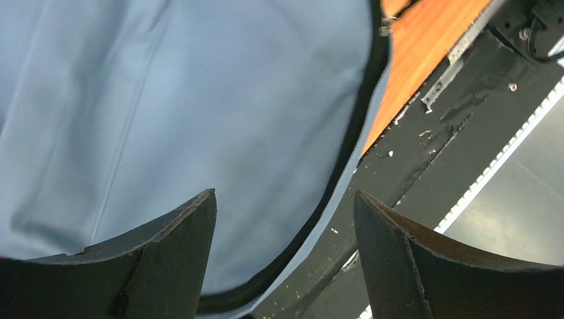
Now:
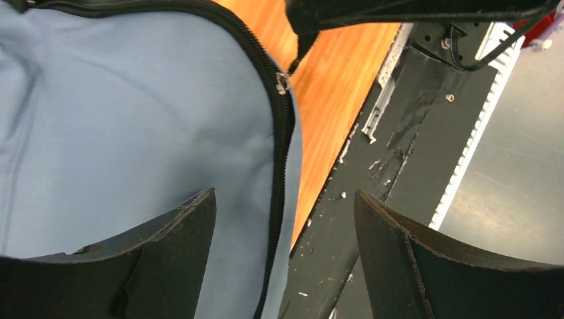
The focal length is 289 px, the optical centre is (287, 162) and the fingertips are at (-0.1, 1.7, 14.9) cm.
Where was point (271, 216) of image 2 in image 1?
[345, 140]
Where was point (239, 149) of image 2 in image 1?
[337, 76]
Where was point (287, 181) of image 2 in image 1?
[368, 114]
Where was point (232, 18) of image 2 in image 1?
out of view
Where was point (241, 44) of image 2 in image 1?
out of view
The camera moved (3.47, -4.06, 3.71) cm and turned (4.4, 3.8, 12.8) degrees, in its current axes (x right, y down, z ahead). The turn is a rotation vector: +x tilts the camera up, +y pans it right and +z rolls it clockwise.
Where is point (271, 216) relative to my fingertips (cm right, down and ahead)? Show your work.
Match in image 1: (345, 140)
Lens distortion: small
With the camera's turn undone = (345, 140) rotated by (-4.4, -3.8, -12.8) degrees = (321, 152)
Parallax in y = 152 − 216 = -64 px
Pixels from centre = 152 − 162 = -10 px
Depth = (focal length × move down − pixels from centre × move ahead) / parallax = (289 × (-4.06) − (-10) × 3.71) / (-64) = (-1173.34 − (-37.1)) / (-64) = -1136.24 / (-64) = 17.8 cm
Right of the camera = (x − centre x) × depth / focal length = (271 − 287) × 17.8 / 289 = -1.0 cm
Down from the camera = (y − centre y) × depth / focal length = (216 − 162) × 17.8 / 289 = 3.3 cm
From the fingertips = (right, down, depth) − fingertips = (-1.0, 3.3, 17.8) − (-0.1, 1.7, 14.9) = (-0.9, 1.6, 2.9) cm
Between the fingers? no
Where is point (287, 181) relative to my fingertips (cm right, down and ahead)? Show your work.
Match in image 1: (368, 114)
Lens distortion: small
With the camera's turn undone = (368, 114) rotated by (-4.4, -3.8, -12.8) degrees = (337, 123)
Parallax in y = 123 − 181 = -58 px
Pixels from centre = 123 − 162 = -39 px
Depth = (focal length × move down − pixels from centre × move ahead) / parallax = (289 × (-4.06) − (-39) × 3.71) / (-58) = (-1173.34 − (-144.69)) / (-58) = -1028.65 / (-58) = 17.7 cm
Right of the camera = (x − centre x) × depth / focal length = (287 − 287) × 17.7 / 289 = 0.0 cm
Down from the camera = (y − centre y) × depth / focal length = (181 − 162) × 17.7 / 289 = 1.2 cm
From the fingertips = (right, down, depth) − fingertips = (0.0, 1.2, 17.7) − (-0.1, 1.7, 14.9) = (0.1, -0.5, 2.8) cm
Between the fingers? no
